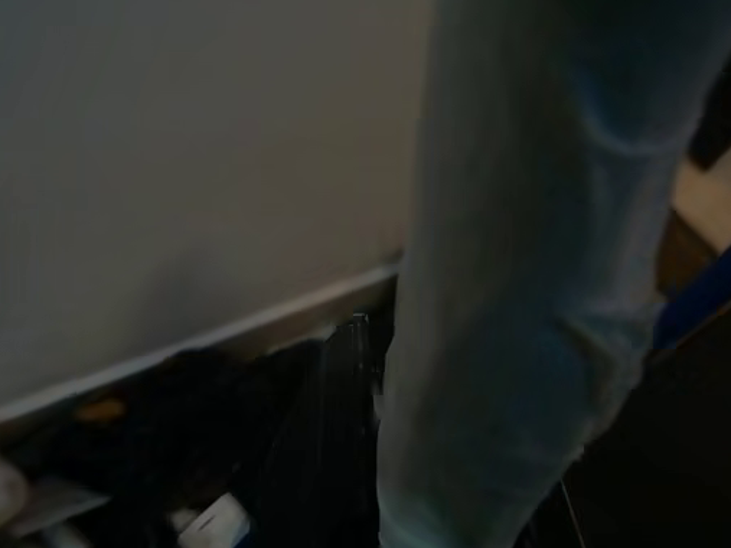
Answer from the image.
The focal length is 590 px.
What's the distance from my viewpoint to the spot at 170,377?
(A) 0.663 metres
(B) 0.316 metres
(A) 0.663 metres
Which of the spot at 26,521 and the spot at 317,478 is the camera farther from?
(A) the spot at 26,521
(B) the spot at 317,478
(A) the spot at 26,521
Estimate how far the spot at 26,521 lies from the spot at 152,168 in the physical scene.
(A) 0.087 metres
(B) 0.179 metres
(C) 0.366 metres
(C) 0.366 metres
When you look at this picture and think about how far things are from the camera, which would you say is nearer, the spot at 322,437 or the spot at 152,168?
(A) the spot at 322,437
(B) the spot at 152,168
(A) the spot at 322,437
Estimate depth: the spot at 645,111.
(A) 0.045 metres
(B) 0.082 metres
(A) 0.045 metres
